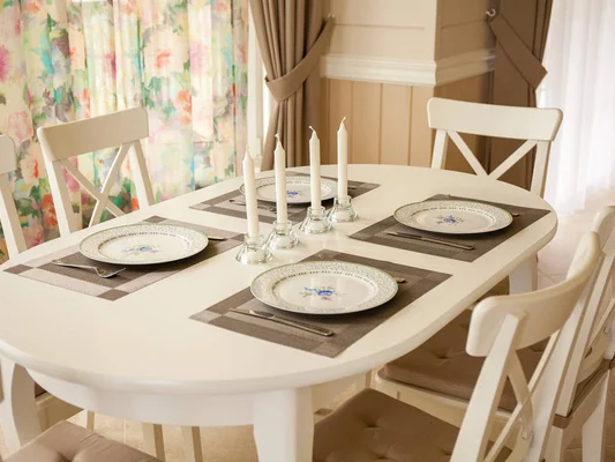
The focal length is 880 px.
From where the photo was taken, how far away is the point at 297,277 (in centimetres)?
174

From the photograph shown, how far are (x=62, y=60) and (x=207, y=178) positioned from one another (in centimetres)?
83

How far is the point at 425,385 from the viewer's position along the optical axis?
198 centimetres

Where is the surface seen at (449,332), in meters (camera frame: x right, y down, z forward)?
(0.35, 0.25, 2.17)

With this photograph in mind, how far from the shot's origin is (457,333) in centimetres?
216

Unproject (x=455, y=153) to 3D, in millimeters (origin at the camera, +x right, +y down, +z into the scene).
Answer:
(619, -327, 3695)

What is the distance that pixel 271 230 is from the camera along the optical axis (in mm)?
2024

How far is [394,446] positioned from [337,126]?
7.35ft

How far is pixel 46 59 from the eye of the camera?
324 cm

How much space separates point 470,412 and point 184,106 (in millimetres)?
2495

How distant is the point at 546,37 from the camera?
4010 millimetres

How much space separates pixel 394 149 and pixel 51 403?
6.77 feet

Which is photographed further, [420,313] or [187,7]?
[187,7]

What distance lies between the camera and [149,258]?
6.04 feet

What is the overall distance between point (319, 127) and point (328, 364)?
2.49 metres

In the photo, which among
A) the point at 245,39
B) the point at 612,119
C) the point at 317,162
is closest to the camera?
the point at 317,162

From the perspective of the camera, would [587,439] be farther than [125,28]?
No

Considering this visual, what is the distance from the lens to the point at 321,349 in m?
1.45

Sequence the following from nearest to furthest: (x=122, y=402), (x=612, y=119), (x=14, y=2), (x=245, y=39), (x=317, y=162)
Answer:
1. (x=122, y=402)
2. (x=317, y=162)
3. (x=14, y=2)
4. (x=245, y=39)
5. (x=612, y=119)

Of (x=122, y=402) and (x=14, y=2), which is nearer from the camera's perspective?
(x=122, y=402)

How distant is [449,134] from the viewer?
2819 mm

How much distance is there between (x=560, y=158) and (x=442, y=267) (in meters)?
3.21

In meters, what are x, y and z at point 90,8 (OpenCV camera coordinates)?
(-0.82, -0.84, 3.30)
